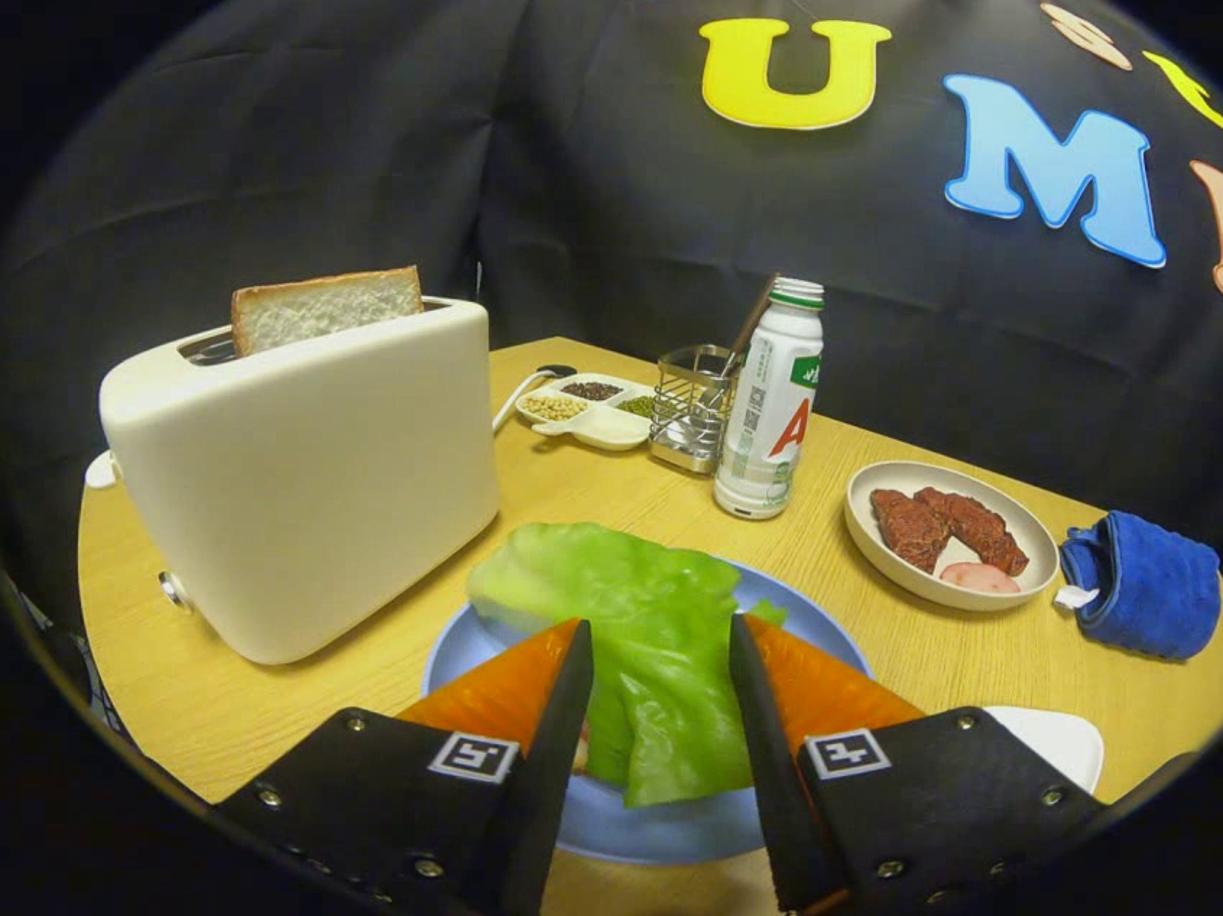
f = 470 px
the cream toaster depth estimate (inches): 5.9
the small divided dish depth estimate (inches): 18.5
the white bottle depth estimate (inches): 12.5
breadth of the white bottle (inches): 2.3
